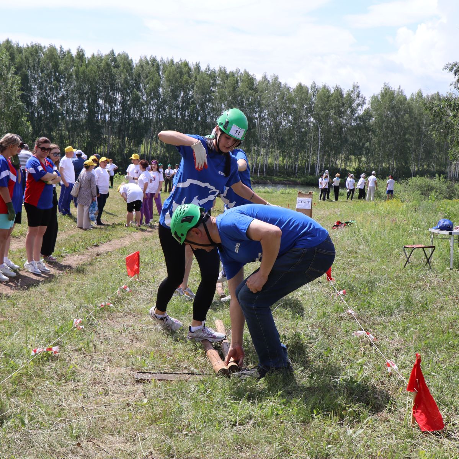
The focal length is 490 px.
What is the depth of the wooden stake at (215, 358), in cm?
399.2
